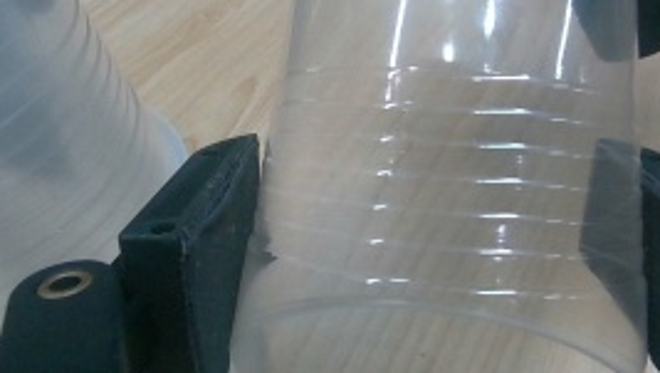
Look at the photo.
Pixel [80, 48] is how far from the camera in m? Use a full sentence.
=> Along the camera's viewing axis, pixel [80, 48] is 0.094 meters out.
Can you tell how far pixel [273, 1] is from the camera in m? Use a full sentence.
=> From the look of it, pixel [273, 1] is 0.336 meters from the camera.
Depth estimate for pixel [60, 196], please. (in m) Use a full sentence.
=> From where the picture was taken, pixel [60, 196] is about 0.094 meters away.
